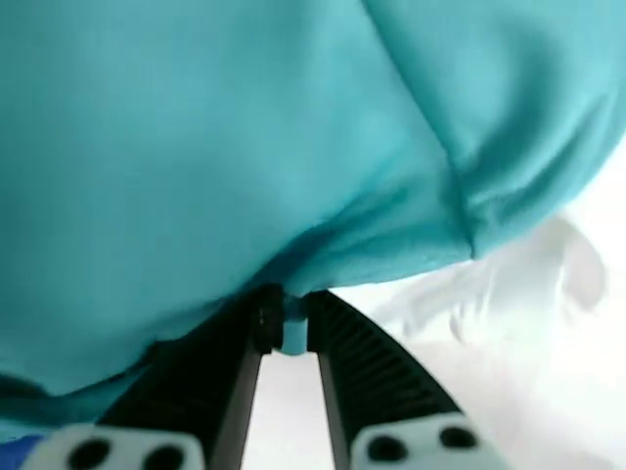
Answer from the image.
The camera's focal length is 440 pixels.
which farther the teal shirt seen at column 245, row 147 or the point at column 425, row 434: The teal shirt seen at column 245, row 147
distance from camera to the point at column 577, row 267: 7.1 inches
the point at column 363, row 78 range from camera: 4.8 inches
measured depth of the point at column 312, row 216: 5.3 inches
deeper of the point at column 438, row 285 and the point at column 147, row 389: The point at column 438, row 285
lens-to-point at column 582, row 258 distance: 7.1 inches
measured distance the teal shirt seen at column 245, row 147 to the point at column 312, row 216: 1.2 inches
